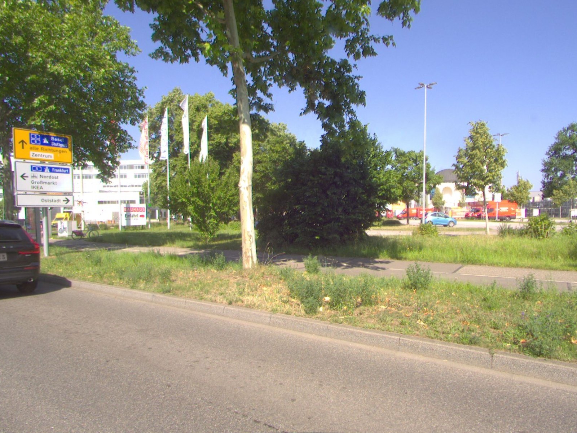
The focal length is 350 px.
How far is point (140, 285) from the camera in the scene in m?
8.07

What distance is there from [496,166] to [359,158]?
26.5ft

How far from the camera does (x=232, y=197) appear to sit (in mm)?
21426

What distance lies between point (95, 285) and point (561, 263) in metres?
12.6

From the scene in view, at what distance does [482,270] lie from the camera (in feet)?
32.1

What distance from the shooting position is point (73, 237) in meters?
27.9

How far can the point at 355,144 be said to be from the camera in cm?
1040

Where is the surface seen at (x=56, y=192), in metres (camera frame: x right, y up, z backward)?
(-9.71, 0.96, -15.49)

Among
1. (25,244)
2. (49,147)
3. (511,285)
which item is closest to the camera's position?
(511,285)

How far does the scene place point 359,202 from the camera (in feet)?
49.1

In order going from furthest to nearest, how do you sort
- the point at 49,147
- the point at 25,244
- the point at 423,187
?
the point at 423,187 → the point at 49,147 → the point at 25,244

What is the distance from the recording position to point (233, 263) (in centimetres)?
1115

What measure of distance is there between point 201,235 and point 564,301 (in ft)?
77.0

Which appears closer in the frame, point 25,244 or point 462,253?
point 25,244

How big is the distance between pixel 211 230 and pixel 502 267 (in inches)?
613

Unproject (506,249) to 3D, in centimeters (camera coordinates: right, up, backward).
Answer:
(727, -105, -1137)

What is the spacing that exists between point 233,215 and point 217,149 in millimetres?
34755

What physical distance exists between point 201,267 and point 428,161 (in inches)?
1195

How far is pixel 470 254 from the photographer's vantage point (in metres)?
11.2

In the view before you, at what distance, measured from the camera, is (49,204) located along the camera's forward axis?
15067 mm

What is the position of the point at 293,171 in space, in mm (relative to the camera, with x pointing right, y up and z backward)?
(242, 1895, -15543)

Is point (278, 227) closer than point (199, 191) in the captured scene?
Yes
